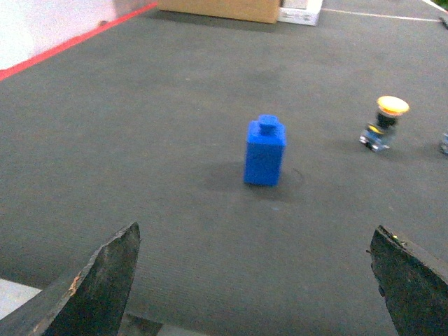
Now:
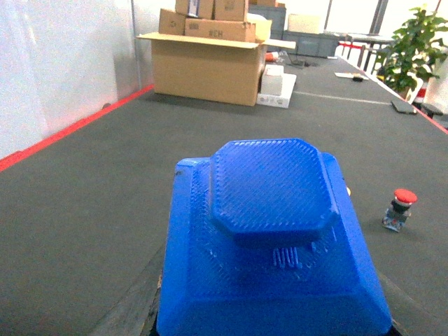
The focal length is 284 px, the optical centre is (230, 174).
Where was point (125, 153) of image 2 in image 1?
[125, 72]
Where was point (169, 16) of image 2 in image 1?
out of view
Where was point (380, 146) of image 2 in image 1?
[429, 65]
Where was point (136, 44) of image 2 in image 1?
out of view
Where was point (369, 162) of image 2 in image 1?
[416, 82]
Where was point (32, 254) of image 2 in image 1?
[15, 178]
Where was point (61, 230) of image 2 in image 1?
[50, 153]
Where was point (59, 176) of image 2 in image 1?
[48, 96]
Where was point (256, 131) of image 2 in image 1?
[279, 49]
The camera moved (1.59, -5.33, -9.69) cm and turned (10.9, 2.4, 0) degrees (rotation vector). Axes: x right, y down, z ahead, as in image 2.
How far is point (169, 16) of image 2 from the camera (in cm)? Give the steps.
In image 1: out of view, so can't triangulate
Depth ≈ 116.8 cm
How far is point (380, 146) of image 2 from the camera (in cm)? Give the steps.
In image 1: (429, 65)
Lens distortion: small
Corrected for the turn = (429, 65) rotated by (-10.9, -2.4, 0) degrees = (402, 125)
Parallax in x = 402 − 380 = 22 px
Pixels from centre = 402 − 230 = 172 px
Depth = (focal length × move right − pixels from centre × move ahead) ÷ parallax = (284 × 1.59 − 172 × (-9.69)) ÷ 22 = (451.56 − (-1666.68)) ÷ 22 = 2118.24 ÷ 22 = 96.3 cm
